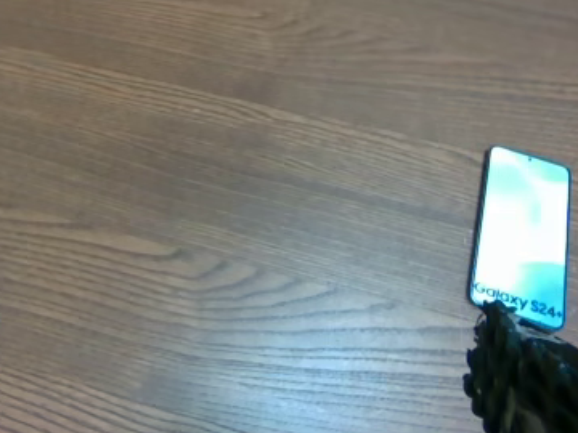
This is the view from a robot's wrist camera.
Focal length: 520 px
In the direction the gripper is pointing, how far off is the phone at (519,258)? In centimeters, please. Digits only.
28.6
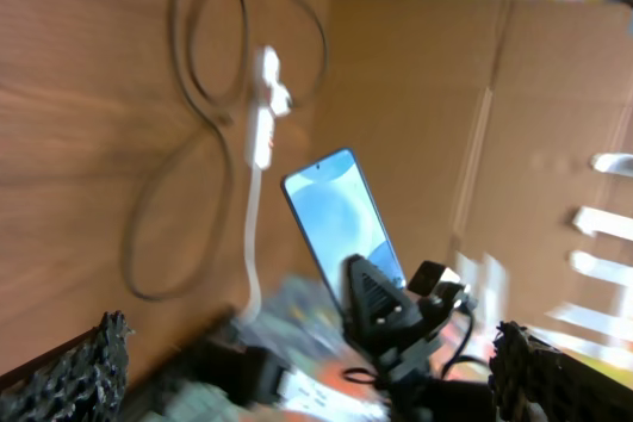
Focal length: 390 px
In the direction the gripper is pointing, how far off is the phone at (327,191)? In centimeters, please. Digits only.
25.2
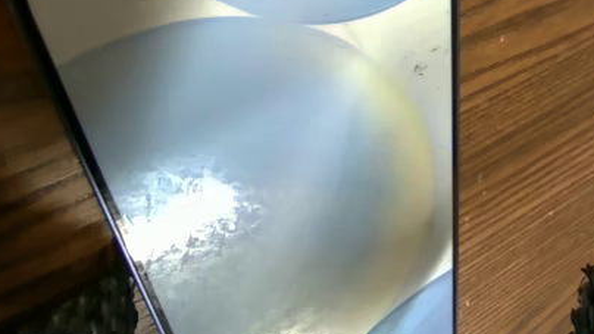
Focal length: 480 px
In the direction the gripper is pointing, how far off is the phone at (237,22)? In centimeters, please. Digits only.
1.2
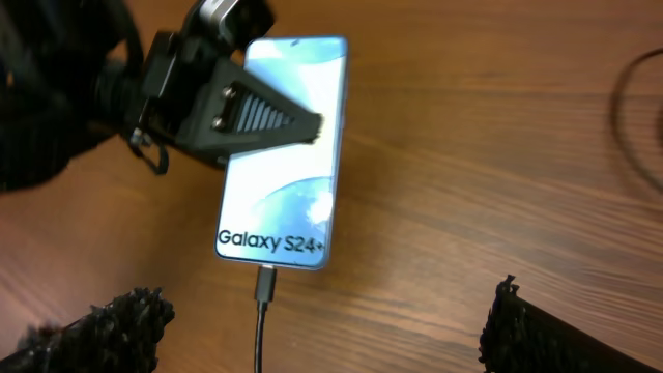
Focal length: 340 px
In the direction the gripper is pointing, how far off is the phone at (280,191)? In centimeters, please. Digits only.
12.2
